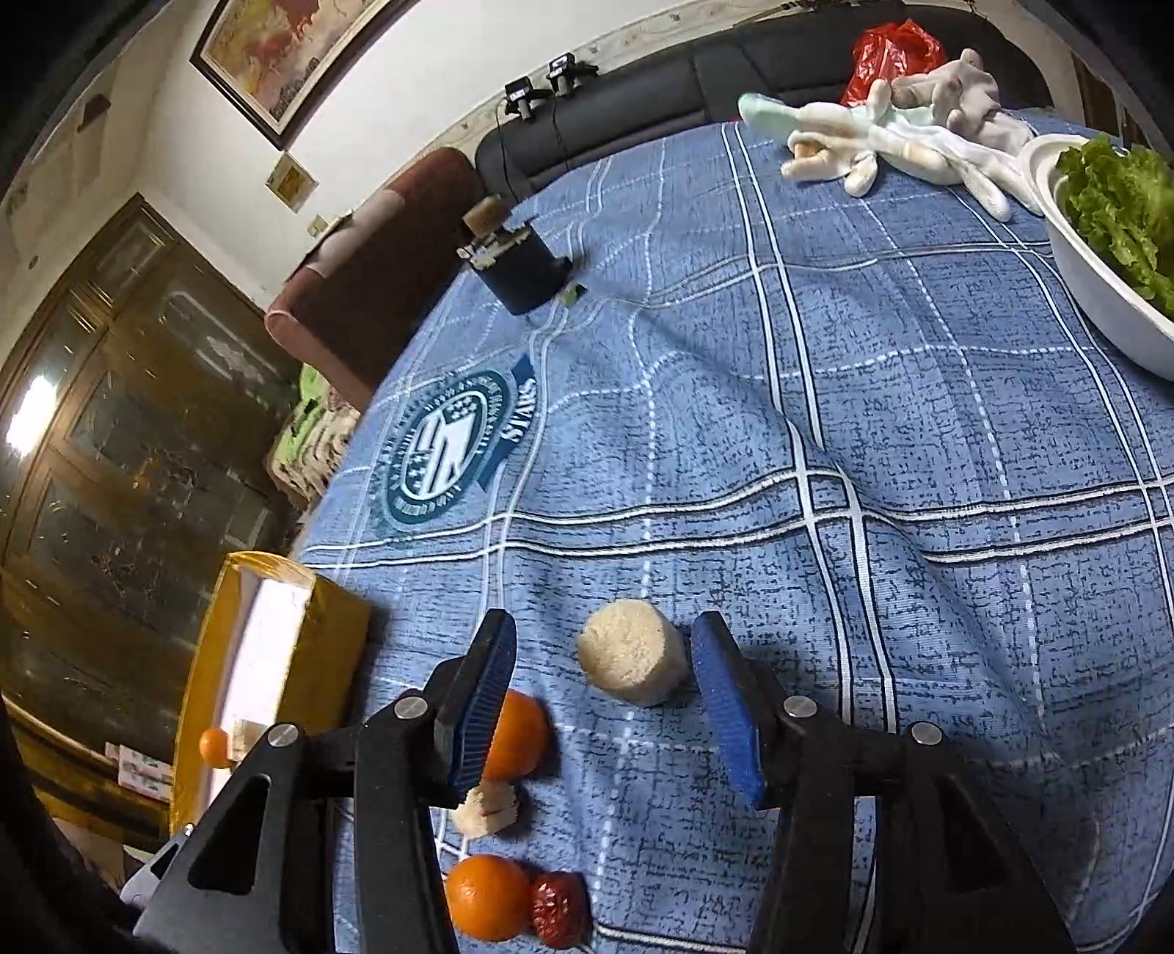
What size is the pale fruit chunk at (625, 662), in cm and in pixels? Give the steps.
Physical span ≈ 2.7 cm
Opposite edges: (601, 689), (666, 617)
Span in pixels = sqrt((666 - 601)^2 + (689 - 617)^2) = 97 px
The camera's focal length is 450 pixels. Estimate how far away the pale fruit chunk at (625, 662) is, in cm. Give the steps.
Depth = focal length * physical span / span in pixels = 450 * 2.7 / 97 = 12.5 cm
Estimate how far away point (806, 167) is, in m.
0.230
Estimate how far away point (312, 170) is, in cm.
138.1
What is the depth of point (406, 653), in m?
0.207
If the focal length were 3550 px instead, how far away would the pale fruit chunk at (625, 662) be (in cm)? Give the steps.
Depth = focal length * physical span / span in pixels = 3550 * 2.7 / 97 = 98.8 cm
